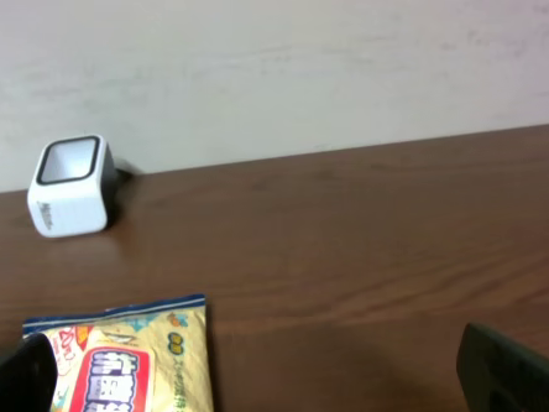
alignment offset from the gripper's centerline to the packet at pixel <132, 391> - Left by 6.8 cm / down by 11.7 cm
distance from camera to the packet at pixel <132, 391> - 23.4 cm
